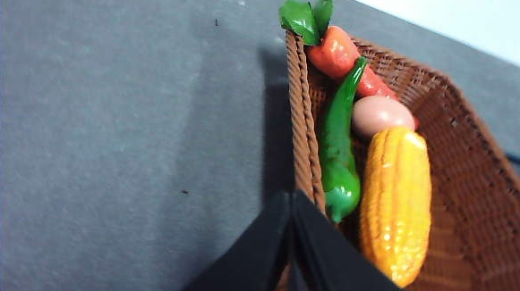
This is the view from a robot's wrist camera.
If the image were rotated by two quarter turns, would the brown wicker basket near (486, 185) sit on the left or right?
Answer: left
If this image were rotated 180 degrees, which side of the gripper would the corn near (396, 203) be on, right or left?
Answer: left
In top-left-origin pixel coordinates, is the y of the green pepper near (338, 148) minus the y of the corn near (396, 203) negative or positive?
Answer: negative
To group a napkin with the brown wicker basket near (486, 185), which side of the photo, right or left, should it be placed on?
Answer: right
